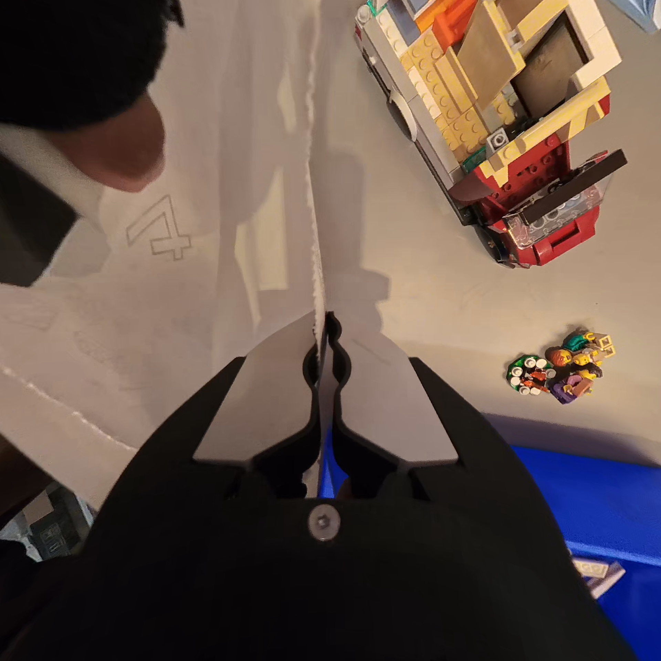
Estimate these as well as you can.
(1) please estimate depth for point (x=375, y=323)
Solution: About 23.1 cm from the camera.
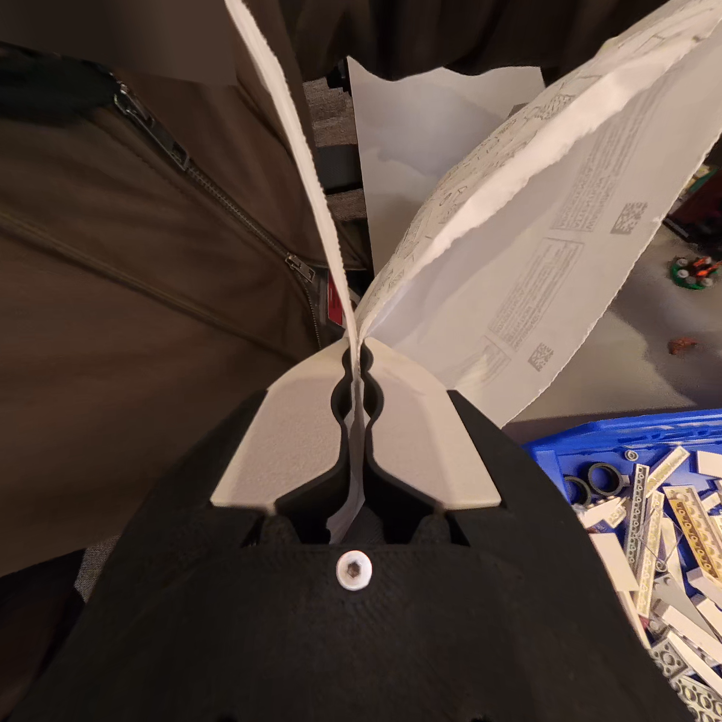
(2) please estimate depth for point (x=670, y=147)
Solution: About 10.2 cm from the camera.
